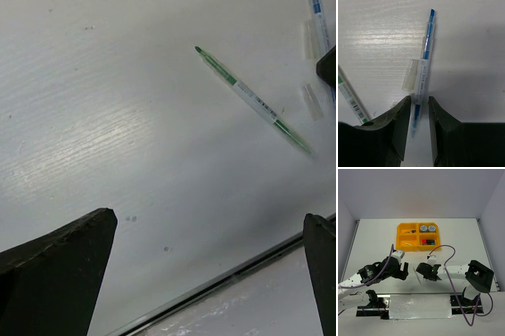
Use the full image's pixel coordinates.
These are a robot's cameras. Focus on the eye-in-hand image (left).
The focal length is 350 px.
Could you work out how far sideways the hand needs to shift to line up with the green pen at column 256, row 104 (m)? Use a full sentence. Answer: Taken left-right from the claw, the green pen at column 256, row 104 is located 0.035 meters right.
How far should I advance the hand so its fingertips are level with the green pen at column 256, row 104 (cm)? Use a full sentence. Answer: The remaining forward travel before the fingers are even with the green pen at column 256, row 104 is 16.4 centimeters.
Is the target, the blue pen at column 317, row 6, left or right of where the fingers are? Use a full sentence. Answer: To line up with the blue pen at column 317, row 6, the gripper must shift right.
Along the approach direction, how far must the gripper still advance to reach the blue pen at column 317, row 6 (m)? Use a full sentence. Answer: Measured along the approach axis, the fingertips are short of the blue pen at column 317, row 6 by 0.235 meters.
